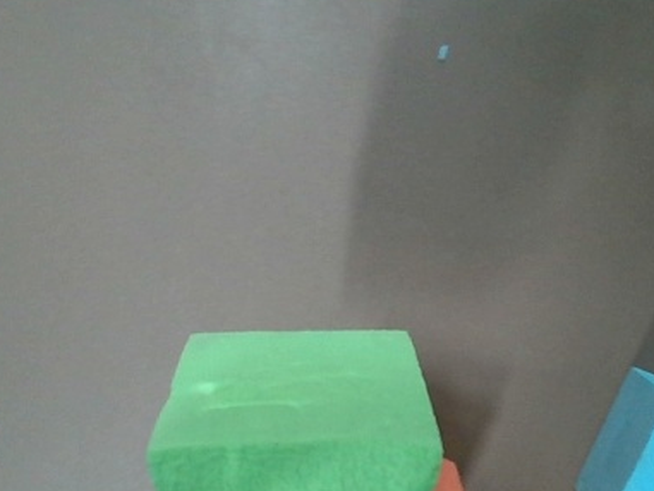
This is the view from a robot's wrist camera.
The spot at <591, 239> lies at roughly 28.3 cm from the camera.
In camera coordinates, the spot at <0, 160> has a depth of 30.1 cm.
The spot at <435, 433> and the spot at <146, 157> sit about 20.4 cm from each other.
The spot at <237, 270> appears at a camera distance of 29.6 cm.
Along the camera's viewing axis, the spot at <47, 347> is 30.6 cm out.
The depth at the spot at <146, 157> is 29.5 cm.
The Euclidean distance from the spot at <591, 239> to the spot at <0, 160> measures 26.2 cm.
